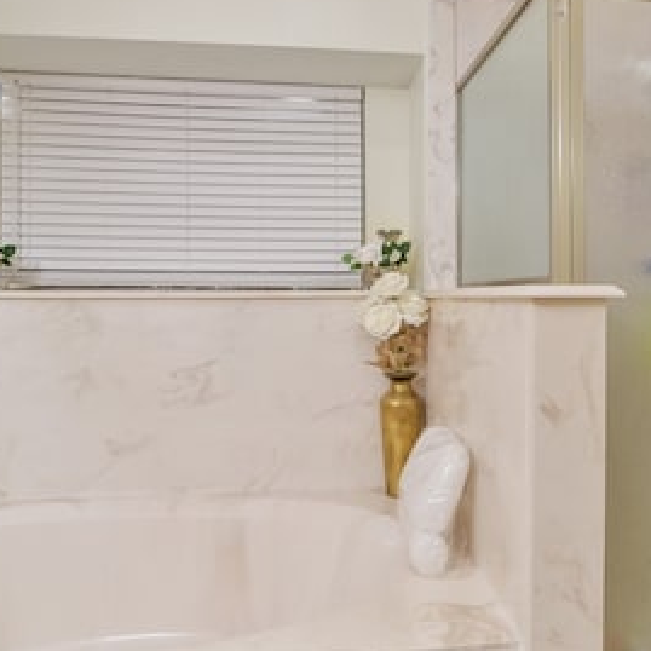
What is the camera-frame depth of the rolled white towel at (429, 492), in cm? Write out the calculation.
Edge pixels: (444, 426), (417, 573)
Real size across the view ≈ 31.8 cm
Size in the image = √((444 - 417)² + (573 - 426)²) = 149 px
Focal length ≈ 630 px
Depth = focal length × real size / size in the image = 630 × 31.8 / 149 = 134.5 cm
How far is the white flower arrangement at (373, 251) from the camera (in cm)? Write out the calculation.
Edge pixels: (343, 253), (410, 252)
Real size across the view ≈ 22.1 cm
Size in the image = √((410 - 343)² + (253 - 252)²) = 67 px
Depth = focal length × real size / size in the image = 630 × 22.1 / 67 = 207.8 cm
